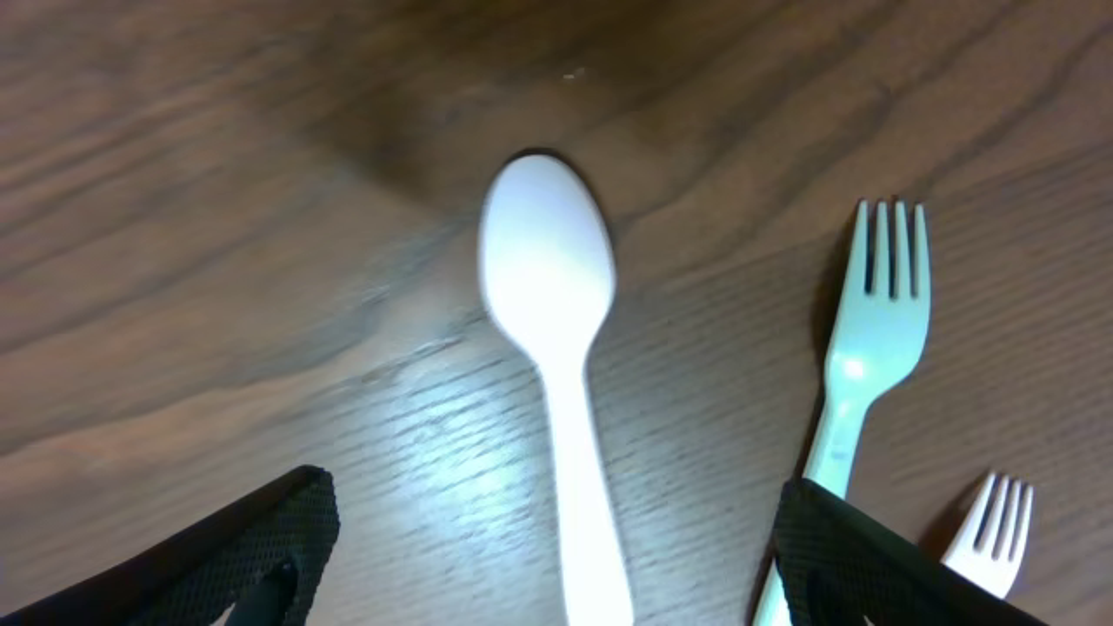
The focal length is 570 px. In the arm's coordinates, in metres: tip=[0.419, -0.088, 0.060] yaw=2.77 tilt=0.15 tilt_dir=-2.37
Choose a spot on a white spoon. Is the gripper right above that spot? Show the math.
White spoon: pixel (546, 263)
Where the gripper would land: (537, 365)
Offset right in the image ≈ 0.003 m
Offset up in the image ≈ 0.030 m
Image right, in the arm's axes = (cos(yaw), sin(yaw)) = (cos(2.77), sin(2.77)) = (-0.932, 0.363)
Image up, in the arm's axes = (-sin(yaw), cos(yaw)) = (-0.363, -0.932)
Move = offset right × image right + offset up × image up = 0.003 × (-0.932, 0.363) + 0.030 × (-0.363, -0.932) = (-0.014, -0.027) m
New position = tip + move = (0.419, -0.088) + (-0.014, -0.027) = (0.405, -0.115) m
Distance to move = √((-0.014)² + (-0.027)²) = 0.030 m
Lined up (within 0.02 m)? 0.030 ≥ 0.02, so no
